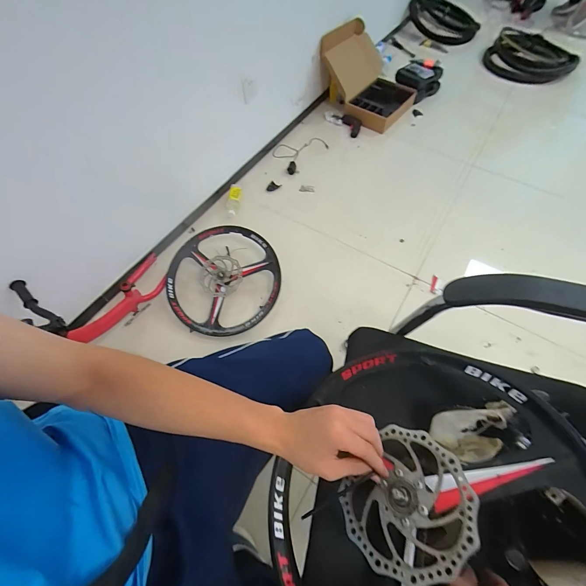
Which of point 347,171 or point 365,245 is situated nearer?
point 365,245

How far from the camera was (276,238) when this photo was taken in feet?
4.247

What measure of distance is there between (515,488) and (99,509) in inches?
18.73

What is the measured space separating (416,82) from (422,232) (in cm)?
107.5

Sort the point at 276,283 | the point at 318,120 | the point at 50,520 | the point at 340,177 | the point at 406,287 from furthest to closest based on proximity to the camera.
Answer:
1. the point at 318,120
2. the point at 340,177
3. the point at 406,287
4. the point at 276,283
5. the point at 50,520

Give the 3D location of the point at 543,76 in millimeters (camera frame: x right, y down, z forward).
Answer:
(1624, -1401, 1956)

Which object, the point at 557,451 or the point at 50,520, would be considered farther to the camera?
the point at 557,451

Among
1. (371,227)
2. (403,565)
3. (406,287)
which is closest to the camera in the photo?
(403,565)

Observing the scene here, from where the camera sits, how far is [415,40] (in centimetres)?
212.4

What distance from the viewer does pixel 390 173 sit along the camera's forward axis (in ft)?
5.031

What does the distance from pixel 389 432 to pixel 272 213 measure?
112.0cm

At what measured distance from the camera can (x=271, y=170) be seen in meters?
1.482

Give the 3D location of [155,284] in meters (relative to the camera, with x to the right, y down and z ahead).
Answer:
(-0.508, -0.031, 1.113)

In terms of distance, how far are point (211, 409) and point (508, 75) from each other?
283.4cm

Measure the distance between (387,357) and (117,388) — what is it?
391 mm

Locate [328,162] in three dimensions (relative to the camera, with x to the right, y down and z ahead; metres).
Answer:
(0.190, -0.698, 1.610)

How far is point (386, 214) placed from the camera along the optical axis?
55.24 inches

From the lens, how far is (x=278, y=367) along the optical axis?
0.500 m

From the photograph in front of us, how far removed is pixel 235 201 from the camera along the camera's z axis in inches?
52.03

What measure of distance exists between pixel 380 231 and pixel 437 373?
2.889ft

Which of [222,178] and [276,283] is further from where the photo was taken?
[222,178]

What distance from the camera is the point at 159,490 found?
402 mm

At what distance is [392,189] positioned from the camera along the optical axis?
150.0 centimetres
